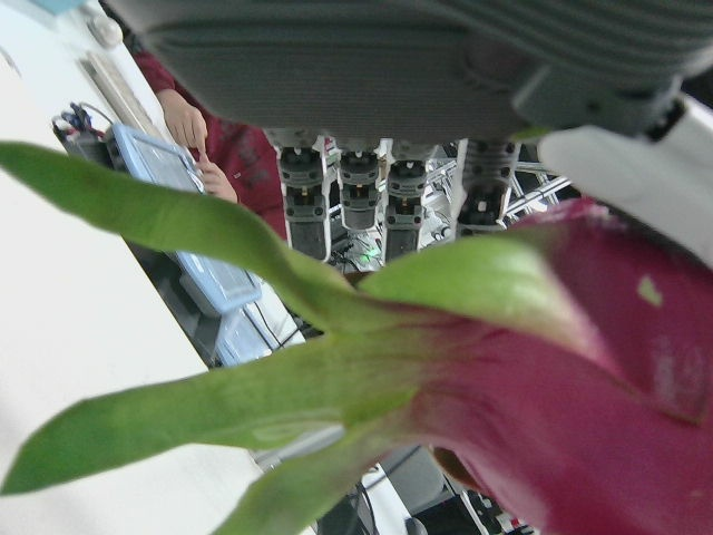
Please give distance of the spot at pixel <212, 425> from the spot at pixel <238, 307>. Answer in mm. roughly 642 millimetres
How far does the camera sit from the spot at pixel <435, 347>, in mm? roughly 107 millimetres
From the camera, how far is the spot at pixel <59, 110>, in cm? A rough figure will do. roughly 76 centimetres
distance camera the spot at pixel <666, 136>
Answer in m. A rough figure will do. roughly 0.07 metres
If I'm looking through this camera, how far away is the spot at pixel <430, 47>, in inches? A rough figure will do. roughly 3 inches
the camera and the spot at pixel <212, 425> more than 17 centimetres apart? no
